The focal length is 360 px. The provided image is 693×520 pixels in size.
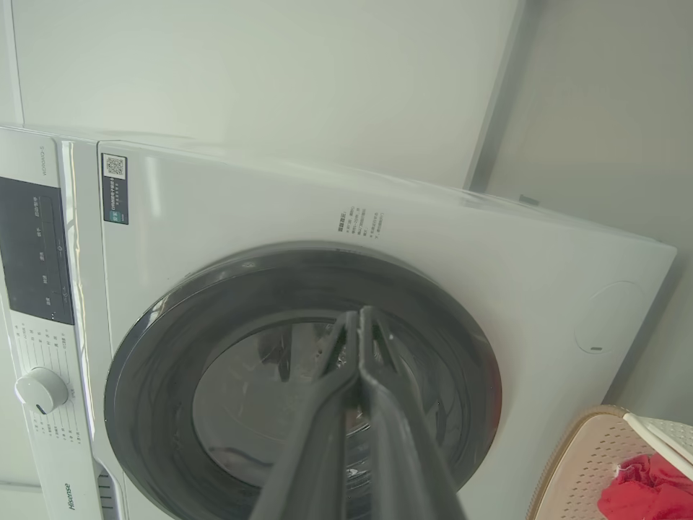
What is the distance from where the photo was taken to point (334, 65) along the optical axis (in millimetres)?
844

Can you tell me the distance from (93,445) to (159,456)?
0.145 metres

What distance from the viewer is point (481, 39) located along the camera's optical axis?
2.853 feet

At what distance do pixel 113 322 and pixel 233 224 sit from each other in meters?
0.183

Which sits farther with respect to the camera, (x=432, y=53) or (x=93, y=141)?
(x=432, y=53)

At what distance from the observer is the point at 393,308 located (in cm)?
37.4

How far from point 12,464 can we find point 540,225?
1.741m

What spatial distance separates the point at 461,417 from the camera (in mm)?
444

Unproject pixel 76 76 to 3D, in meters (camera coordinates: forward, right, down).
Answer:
(0.789, -0.580, -0.392)

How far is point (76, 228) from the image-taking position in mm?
367

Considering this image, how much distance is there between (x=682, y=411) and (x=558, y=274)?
0.256 m

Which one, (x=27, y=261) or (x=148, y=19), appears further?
(x=148, y=19)

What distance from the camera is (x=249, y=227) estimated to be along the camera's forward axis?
372 millimetres

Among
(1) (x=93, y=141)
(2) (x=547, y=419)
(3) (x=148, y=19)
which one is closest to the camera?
(1) (x=93, y=141)

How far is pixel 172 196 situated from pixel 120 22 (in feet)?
2.168

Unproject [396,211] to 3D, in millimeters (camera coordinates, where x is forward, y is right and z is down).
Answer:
(381, 53, -52)

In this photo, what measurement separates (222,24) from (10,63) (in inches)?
18.12

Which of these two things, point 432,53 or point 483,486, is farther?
point 432,53

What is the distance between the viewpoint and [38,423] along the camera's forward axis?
43.6cm

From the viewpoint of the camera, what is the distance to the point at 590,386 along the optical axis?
1.573 ft

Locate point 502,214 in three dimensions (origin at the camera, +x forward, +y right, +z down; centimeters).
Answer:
(39.3, 17.2, -5.0)

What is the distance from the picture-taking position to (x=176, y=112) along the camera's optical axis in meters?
0.837

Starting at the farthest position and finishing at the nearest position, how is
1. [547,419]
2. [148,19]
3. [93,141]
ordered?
1. [148,19]
2. [547,419]
3. [93,141]
